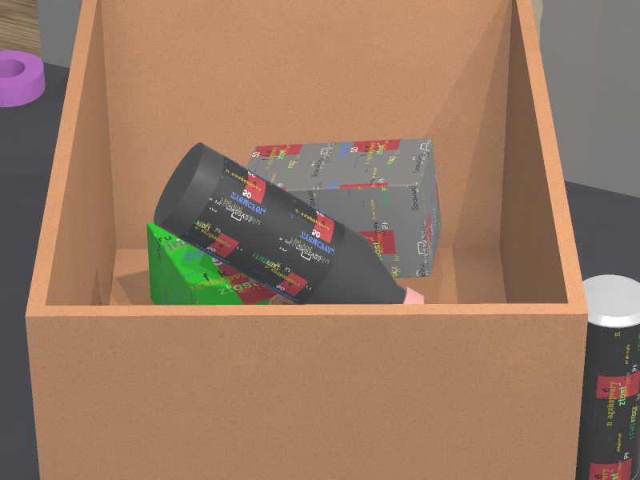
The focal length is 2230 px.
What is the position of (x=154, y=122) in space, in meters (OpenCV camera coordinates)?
(-0.117, -0.083, 1.572)

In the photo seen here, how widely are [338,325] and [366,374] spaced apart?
0.036 metres

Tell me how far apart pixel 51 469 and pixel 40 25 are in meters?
1.006

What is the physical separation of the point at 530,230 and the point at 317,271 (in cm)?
13.9

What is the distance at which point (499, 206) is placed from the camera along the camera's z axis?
63.48 inches

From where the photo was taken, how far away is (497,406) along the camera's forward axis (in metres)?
1.221

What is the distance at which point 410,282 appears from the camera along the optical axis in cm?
159.5

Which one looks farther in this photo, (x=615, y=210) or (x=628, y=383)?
(x=615, y=210)

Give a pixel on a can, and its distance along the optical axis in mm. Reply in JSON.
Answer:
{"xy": [610, 382], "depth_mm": 1354}

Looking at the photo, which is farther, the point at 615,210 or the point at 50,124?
the point at 50,124

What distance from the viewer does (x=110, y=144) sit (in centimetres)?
158.2

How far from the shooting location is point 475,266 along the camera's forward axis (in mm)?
1611

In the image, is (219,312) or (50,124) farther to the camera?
(50,124)

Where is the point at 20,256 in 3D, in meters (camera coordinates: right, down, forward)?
(-0.219, 0.012, 1.629)

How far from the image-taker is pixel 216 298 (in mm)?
1466

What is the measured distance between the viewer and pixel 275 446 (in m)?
1.235

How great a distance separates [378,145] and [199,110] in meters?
0.155

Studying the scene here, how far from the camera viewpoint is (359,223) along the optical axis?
1435 millimetres
